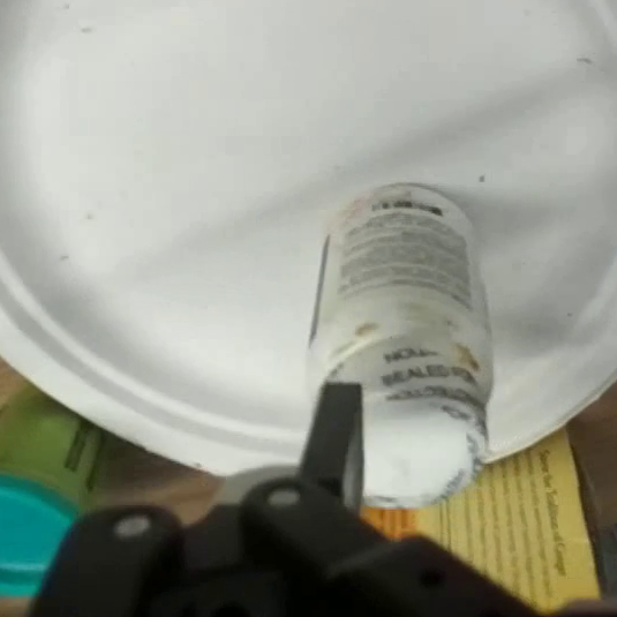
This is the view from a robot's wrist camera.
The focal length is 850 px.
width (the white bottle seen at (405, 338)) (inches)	1.7
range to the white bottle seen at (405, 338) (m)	0.188
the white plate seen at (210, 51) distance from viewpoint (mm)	217
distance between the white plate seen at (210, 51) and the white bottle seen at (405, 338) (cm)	9.3
